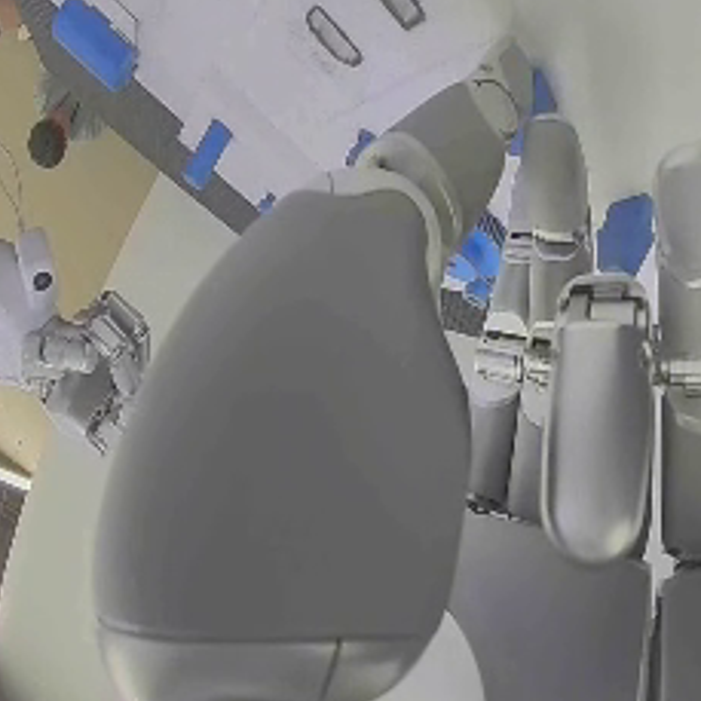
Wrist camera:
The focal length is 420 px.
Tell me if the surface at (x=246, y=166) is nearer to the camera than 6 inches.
No
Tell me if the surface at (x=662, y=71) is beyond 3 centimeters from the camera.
Yes
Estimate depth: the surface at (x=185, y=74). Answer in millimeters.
256 millimeters
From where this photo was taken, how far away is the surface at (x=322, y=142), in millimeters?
222 millimeters
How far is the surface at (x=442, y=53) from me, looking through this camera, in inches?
4.5 inches
